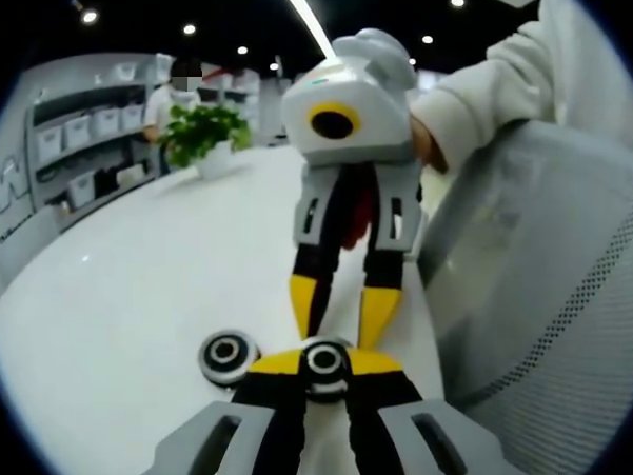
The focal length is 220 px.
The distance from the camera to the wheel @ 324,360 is 11.8 cm.
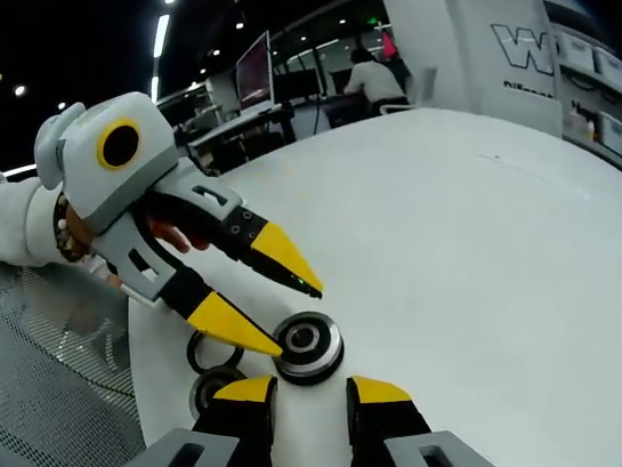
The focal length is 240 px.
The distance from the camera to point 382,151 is 42.7 cm.
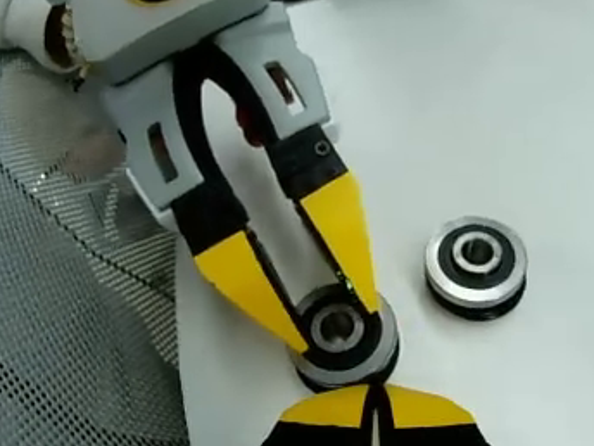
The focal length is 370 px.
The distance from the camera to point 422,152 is 20.3 cm.
